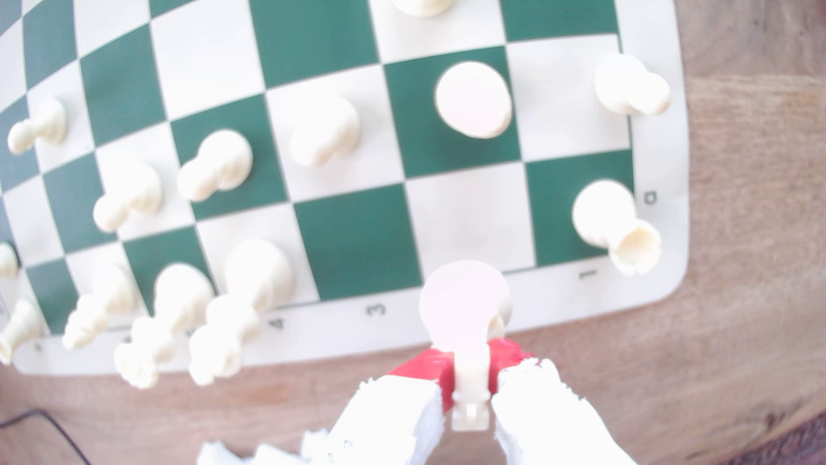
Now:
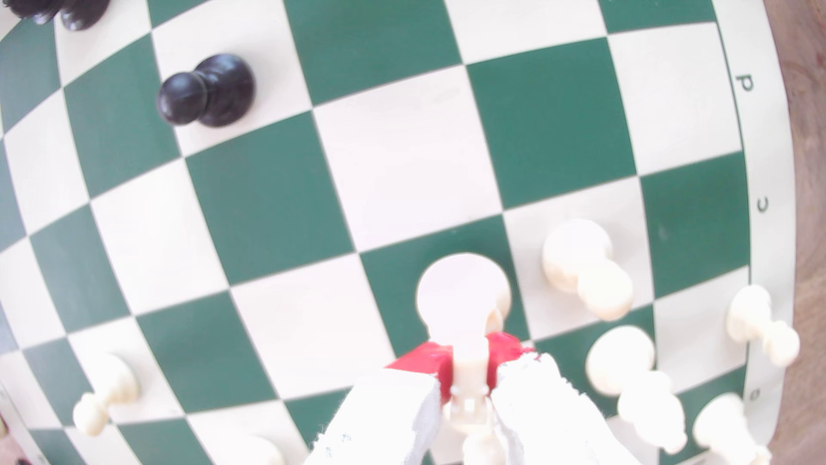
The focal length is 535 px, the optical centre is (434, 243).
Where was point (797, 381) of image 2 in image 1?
[711, 206]
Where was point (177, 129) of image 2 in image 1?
out of view
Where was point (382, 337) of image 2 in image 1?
[250, 55]
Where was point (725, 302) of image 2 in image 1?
[591, 65]
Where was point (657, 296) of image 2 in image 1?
[507, 39]
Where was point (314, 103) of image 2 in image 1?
out of view
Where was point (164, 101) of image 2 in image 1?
out of view
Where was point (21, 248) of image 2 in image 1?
[10, 32]
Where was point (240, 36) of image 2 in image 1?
out of view
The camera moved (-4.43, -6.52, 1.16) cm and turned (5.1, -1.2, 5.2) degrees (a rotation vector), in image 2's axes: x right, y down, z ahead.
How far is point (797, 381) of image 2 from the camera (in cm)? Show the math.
Match in image 1: (711, 206)
Lens distortion: too large to triangulate
Depth by eye ≈ 16.0 cm
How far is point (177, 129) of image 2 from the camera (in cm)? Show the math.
Match in image 1: out of view, so can't triangulate
Depth by eye ≈ 12.1 cm
